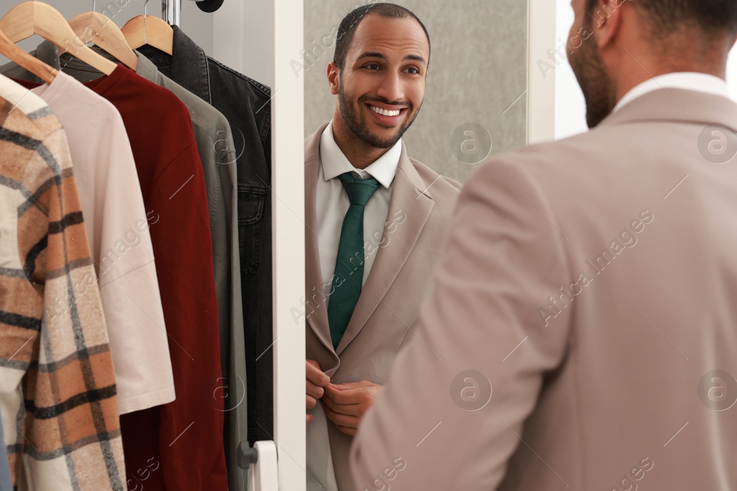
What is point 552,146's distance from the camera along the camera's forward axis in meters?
0.63

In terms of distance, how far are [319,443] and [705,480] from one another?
0.53 metres

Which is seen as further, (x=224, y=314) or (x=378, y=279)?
(x=224, y=314)

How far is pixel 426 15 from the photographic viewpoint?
1.01m

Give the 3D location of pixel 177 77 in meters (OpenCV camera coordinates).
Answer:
(-0.33, -0.29, 1.29)

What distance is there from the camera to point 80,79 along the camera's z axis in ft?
4.14

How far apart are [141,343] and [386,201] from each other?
0.39 metres

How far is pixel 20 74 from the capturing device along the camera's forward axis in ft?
3.90

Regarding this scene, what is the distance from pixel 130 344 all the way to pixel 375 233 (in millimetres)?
374

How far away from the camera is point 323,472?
101cm

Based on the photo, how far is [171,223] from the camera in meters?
1.10

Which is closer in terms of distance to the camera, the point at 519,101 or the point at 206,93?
the point at 519,101

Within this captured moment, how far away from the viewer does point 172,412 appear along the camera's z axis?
3.52ft

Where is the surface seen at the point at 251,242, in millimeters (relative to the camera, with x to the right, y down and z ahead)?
(-197, -5, 1244)

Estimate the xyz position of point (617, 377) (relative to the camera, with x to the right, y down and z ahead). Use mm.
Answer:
(206, 109, 613)

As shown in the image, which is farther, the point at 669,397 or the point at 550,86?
the point at 550,86

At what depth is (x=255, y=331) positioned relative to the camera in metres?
1.23

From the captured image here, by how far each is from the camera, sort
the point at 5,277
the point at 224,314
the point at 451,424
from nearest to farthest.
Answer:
the point at 451,424, the point at 5,277, the point at 224,314

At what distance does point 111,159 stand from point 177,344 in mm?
287

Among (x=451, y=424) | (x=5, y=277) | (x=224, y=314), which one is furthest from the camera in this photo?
(x=224, y=314)

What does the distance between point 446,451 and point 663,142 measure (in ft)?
1.03

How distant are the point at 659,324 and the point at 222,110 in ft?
2.92

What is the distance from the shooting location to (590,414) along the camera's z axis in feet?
2.04
